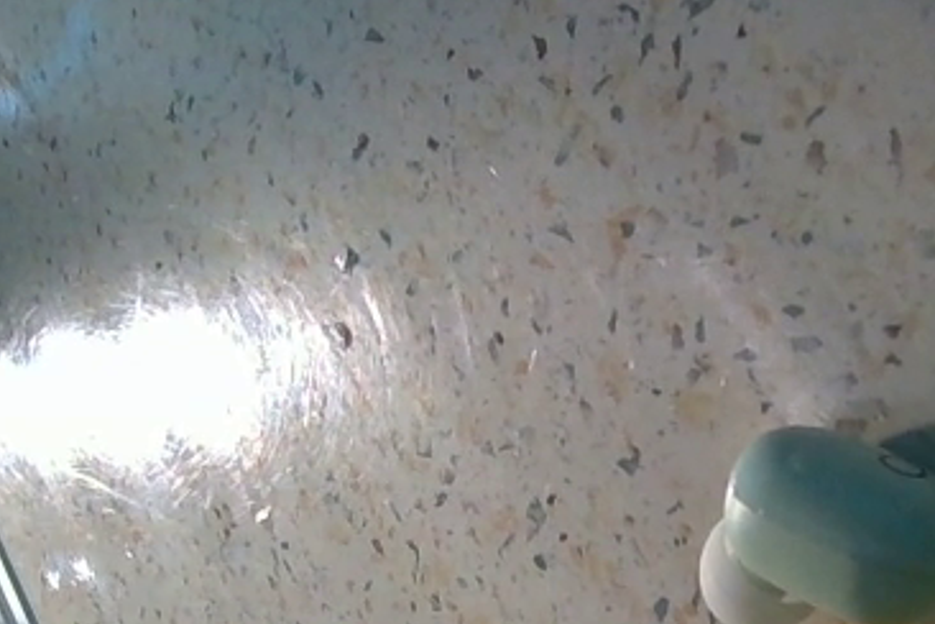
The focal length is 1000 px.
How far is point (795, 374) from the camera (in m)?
0.097
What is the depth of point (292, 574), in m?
0.168
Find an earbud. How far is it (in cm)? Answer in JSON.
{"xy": [844, 530], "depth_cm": 8.1}
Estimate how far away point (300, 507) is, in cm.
16.2
